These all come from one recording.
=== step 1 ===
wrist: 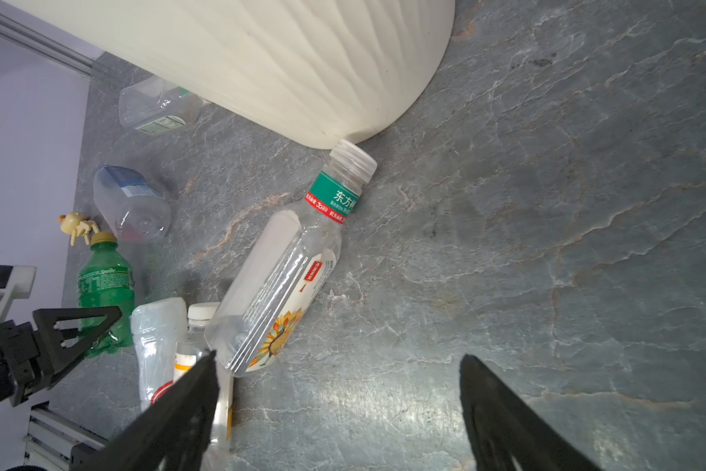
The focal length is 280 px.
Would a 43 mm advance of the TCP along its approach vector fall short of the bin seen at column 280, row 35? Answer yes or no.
Yes.
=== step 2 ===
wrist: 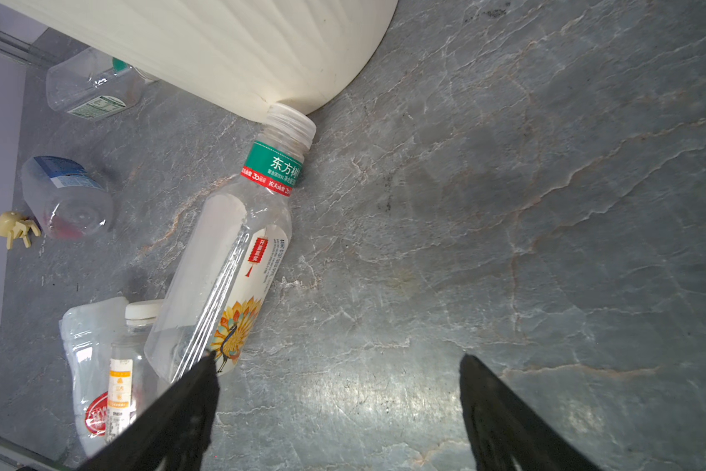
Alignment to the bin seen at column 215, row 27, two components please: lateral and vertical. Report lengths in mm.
To line the gripper up with the bin seen at column 215, row 27, it should move 62 mm left and 102 mm up.
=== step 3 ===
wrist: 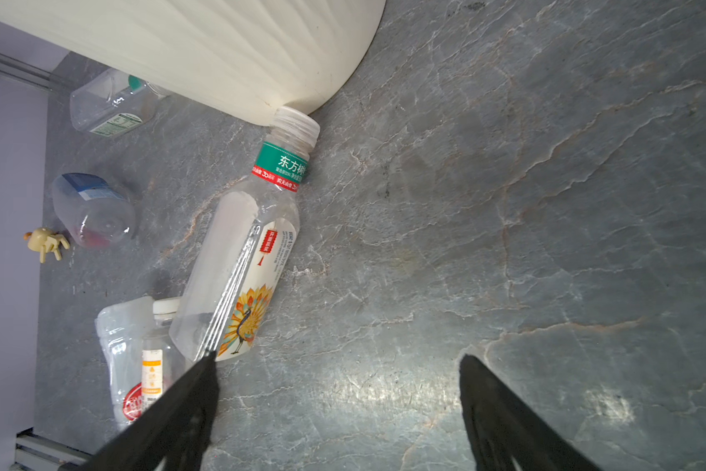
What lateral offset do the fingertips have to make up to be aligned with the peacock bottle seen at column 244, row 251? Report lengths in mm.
The sideways correction needed to align the end effector with the peacock bottle seen at column 244, row 251 is 70 mm left.
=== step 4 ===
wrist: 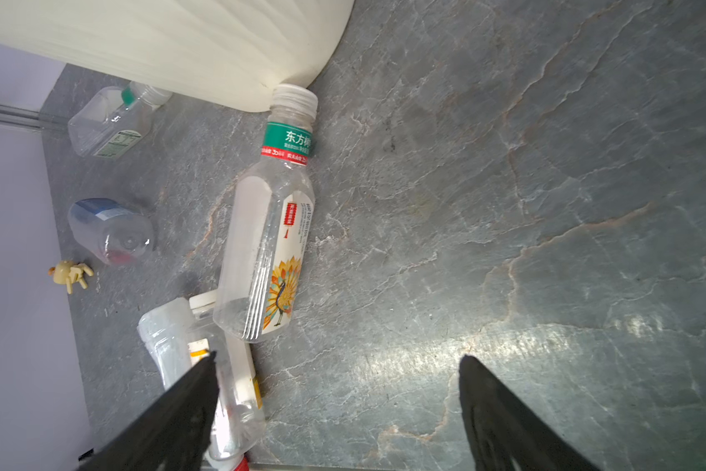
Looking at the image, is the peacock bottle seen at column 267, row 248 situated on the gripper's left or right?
From the hand's current position, the peacock bottle seen at column 267, row 248 is to the left.
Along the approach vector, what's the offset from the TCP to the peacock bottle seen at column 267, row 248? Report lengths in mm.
Ignoring sideways offset, the peacock bottle seen at column 267, row 248 is ahead of the fingertips along the tool axis by 133 mm.
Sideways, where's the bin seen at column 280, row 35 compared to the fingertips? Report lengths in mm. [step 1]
Seen from the wrist camera, the bin seen at column 280, row 35 is offset from the fingertips by 27 mm left.
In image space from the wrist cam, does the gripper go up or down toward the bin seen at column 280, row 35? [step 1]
In image space, the end effector points at the bin seen at column 280, row 35 after moving up.
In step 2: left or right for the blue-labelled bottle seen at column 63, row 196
The lateral correction needed for the blue-labelled bottle seen at column 63, row 196 is to the left.
